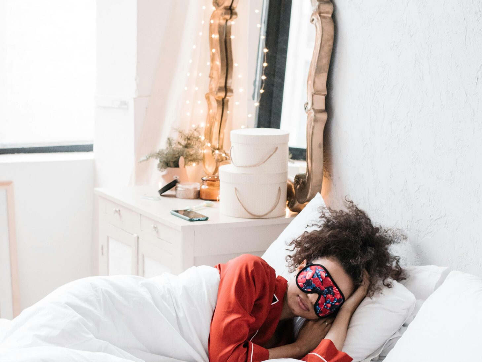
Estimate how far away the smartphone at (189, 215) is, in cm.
268.4
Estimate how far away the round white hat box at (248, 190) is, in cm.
267.6
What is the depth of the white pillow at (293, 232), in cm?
243.2
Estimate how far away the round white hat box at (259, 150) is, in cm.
266.2
